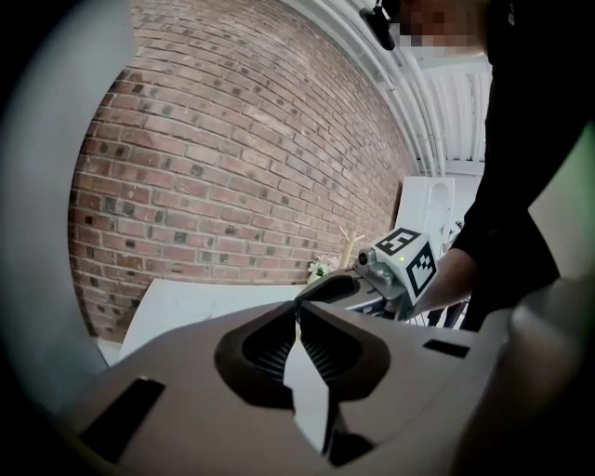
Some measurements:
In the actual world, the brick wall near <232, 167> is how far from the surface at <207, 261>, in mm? Estimated: 363mm.
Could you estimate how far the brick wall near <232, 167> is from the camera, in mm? About 460mm.
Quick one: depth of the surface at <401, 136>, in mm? The camera is 1317mm from the surface at <401, 136>.
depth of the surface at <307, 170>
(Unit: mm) It's 649mm away.
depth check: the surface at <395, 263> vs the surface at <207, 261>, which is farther The surface at <207, 261> is more distant.
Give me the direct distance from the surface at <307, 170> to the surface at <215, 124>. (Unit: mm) I get 440mm.
